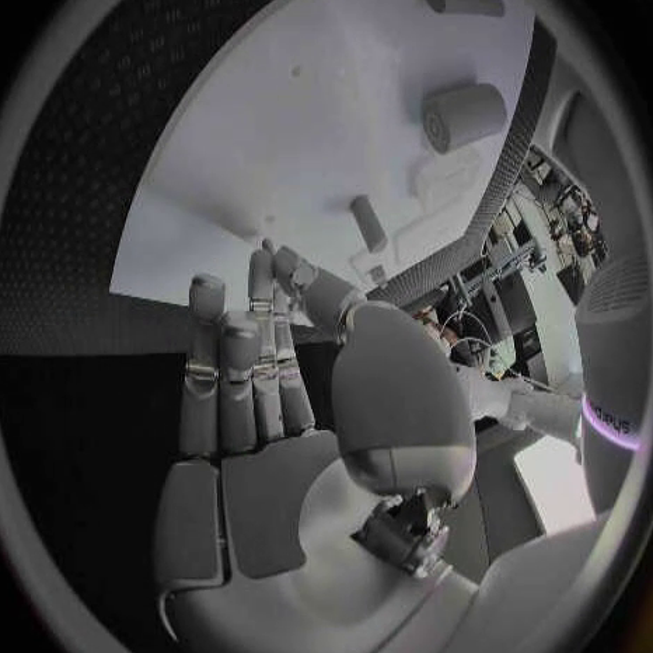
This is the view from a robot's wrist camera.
What's the depth of the spot at (x=421, y=149) in this frame?
a) 118 millimetres
b) 39 millimetres
c) 205 millimetres
d) 68 millimetres
=> a
What's the depth of the spot at (x=327, y=220) in this frame?
a) 154 millimetres
b) 99 millimetres
c) 240 millimetres
d) 373 millimetres
=> a
What's the depth of the spot at (x=159, y=286) in this frame?
a) 128 millimetres
b) 64 millimetres
=> a
What's the depth of the spot at (x=227, y=255) in this frame?
a) 144 millimetres
b) 89 millimetres
=> a
What's the depth of the spot at (x=384, y=219) in this frame?
a) 189 millimetres
b) 398 millimetres
=> a
What's the depth of the spot at (x=156, y=342) in this frame?
a) 407 millimetres
b) 783 millimetres
c) 1507 millimetres
d) 211 millimetres
=> d
Estimate depth: the spot at (x=308, y=122).
a) 21 millimetres
b) 11 millimetres
c) 77 millimetres
d) 41 millimetres
=> c
